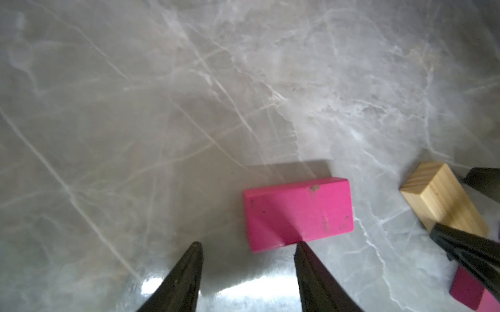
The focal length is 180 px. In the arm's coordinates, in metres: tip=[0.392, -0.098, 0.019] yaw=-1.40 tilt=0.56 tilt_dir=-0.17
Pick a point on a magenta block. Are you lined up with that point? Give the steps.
Magenta block: at (297, 213)
Spot straight below the gripper: (246, 246)
Error right in the picture ≈ 0.025 m
Error up in the picture ≈ 0.020 m
Picture right, in the arm's axes = (cos(yaw), sin(yaw)) = (cos(-1.40), sin(-1.40)) = (0.170, -0.985)
Picture up, in the arm's axes = (-sin(yaw), cos(yaw)) = (0.985, 0.170)
Move = error right × picture right + error up × picture up = 0.025 × (0.170, -0.985) + 0.020 × (0.985, 0.170) = (0.024, -0.021) m
New position = tip + move = (0.392, -0.098) + (0.024, -0.021) = (0.416, -0.119) m
Distance to move = √(0.024² + (-0.021)²) = 0.032 m
Lined up (within 0.02 m)? 0.032 ≥ 0.02, so no
